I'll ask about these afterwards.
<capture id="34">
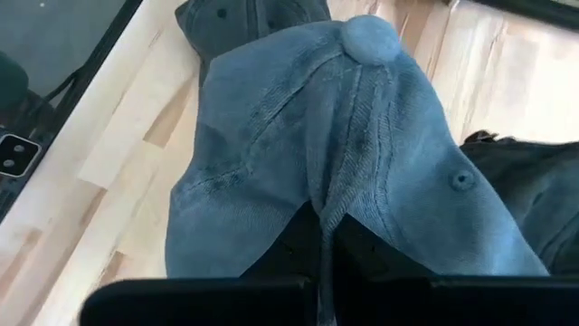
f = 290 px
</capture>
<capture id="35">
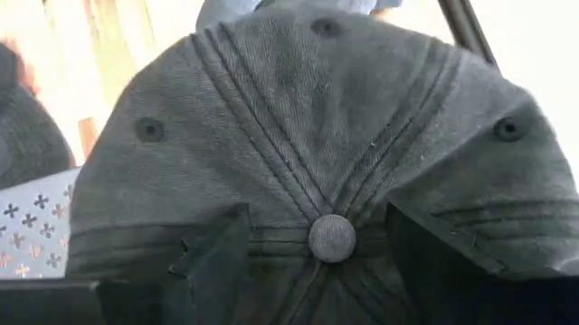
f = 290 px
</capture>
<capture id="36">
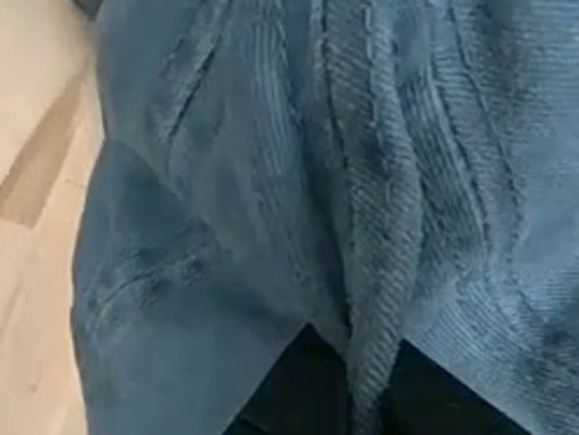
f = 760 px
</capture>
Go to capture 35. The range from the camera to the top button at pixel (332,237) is 10 cm.
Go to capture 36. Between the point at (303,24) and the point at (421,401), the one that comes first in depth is the point at (421,401).
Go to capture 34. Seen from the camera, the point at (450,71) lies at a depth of 38 cm.
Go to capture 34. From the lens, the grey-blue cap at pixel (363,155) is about 10 cm away.
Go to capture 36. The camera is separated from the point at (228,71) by 10 cm.
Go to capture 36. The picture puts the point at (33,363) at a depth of 40 cm.
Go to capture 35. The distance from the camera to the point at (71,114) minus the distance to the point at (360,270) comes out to 19 cm.
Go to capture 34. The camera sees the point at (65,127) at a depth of 37 cm.
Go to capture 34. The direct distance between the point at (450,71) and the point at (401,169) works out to 35 cm.
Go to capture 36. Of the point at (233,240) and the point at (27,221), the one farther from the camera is the point at (27,221).
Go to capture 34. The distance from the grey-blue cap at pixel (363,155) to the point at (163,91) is 35 cm.
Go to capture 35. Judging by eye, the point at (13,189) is 27 cm from the camera.
